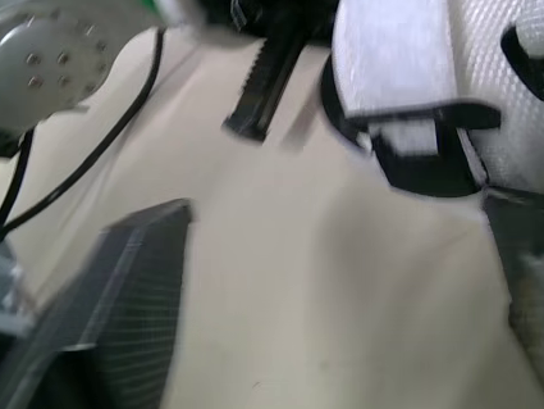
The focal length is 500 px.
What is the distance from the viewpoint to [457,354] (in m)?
0.116

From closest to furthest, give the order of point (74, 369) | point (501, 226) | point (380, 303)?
point (74, 369) → point (501, 226) → point (380, 303)

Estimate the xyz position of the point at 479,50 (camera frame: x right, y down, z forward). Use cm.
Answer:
(3.4, -2.5, 7.8)

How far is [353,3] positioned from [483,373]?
0.274ft

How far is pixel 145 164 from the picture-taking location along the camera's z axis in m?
0.267

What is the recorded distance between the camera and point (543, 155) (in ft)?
0.253

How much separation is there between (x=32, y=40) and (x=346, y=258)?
13.4 centimetres

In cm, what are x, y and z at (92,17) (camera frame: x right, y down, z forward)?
(-6.6, -6.9, 18.1)

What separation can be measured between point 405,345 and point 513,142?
0.067 m

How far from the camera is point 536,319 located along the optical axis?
0.077 m

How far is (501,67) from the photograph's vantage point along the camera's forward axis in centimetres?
7.5

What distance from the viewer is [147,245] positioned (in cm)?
7.8

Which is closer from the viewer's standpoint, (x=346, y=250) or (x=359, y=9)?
(x=359, y=9)

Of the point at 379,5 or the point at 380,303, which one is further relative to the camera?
the point at 380,303

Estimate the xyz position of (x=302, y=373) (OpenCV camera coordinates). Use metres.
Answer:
(0.009, 0.048, 0.145)

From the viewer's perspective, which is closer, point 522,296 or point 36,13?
point 522,296

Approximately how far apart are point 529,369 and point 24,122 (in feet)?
0.647

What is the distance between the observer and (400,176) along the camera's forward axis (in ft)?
0.306

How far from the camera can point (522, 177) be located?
85 millimetres

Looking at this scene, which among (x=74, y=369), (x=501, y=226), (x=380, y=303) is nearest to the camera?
(x=74, y=369)

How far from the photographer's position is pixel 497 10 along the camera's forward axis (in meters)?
0.076

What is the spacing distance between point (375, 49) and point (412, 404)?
8.4 cm
